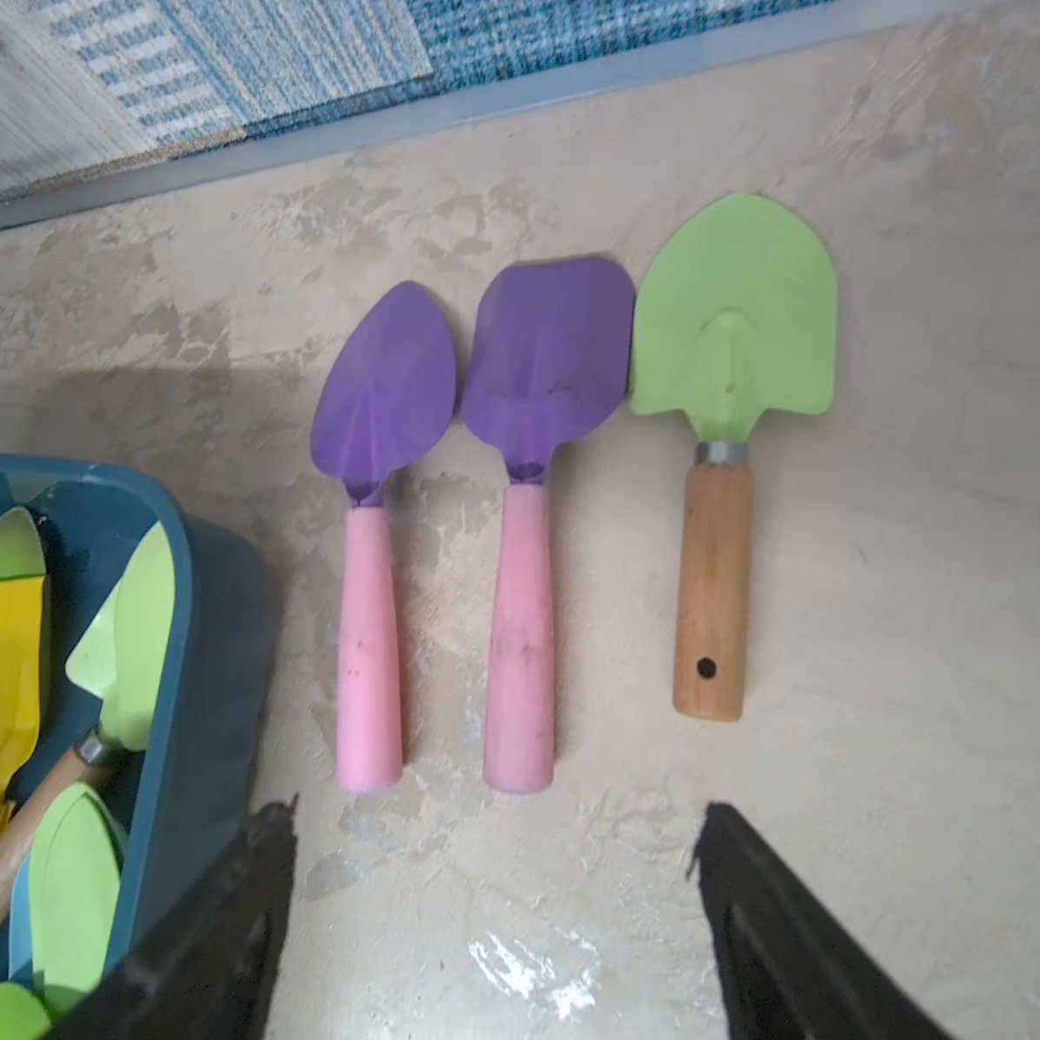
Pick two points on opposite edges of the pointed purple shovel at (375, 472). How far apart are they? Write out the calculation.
Actual span ≈ 19.3 cm
Edge pixels: (337, 735), (403, 283)
Span in pixels = √((403 − 337)² + (735 − 283)²) = 457 px
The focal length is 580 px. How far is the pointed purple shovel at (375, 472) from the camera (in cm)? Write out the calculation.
Depth = focal length × actual span ÷ span in pixels = 580 × 19.3 ÷ 457 = 24.5 cm
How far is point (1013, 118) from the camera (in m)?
0.214
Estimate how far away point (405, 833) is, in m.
0.232
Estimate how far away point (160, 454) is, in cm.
31.5
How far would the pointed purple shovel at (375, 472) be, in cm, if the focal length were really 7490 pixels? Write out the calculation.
Depth = focal length × actual span ÷ span in pixels = 7490 × 19.3 ÷ 457 = 316.3 cm
